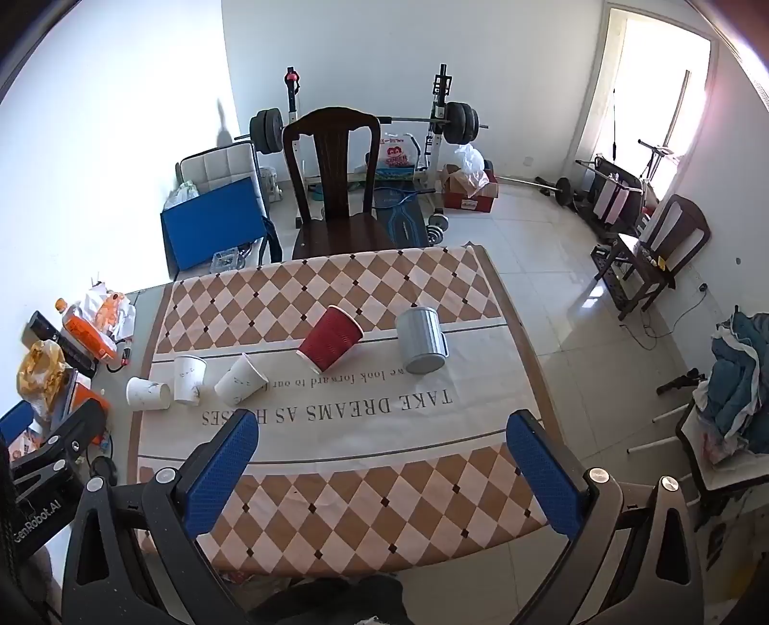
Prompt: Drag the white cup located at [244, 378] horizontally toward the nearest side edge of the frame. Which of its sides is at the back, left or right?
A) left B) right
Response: B)

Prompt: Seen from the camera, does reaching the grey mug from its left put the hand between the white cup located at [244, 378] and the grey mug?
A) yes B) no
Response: A)

